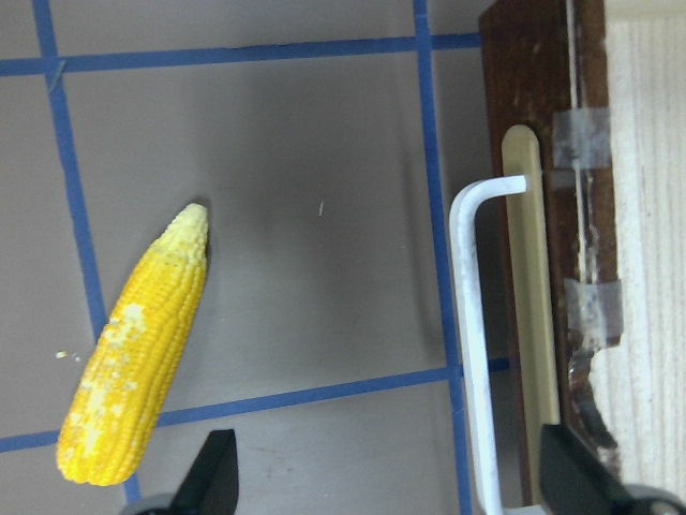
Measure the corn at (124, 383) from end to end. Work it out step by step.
Actual size ≈ 17.9 cm
Edges: (86, 482), (195, 204)
Apparent size = √((195 - 86)² + (482 - 204)²) = 299 px
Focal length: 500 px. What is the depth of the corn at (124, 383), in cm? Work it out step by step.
Distance from the camera = focal length × actual size / apparent size = 500 × 17.9 / 299 = 29.9 cm
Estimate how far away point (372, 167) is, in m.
0.348
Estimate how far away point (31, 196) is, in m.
0.313
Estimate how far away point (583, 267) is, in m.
0.180
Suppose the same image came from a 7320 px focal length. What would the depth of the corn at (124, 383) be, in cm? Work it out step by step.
Distance from the camera = focal length × actual size / apparent size = 7320 × 17.9 / 299 = 438.2 cm
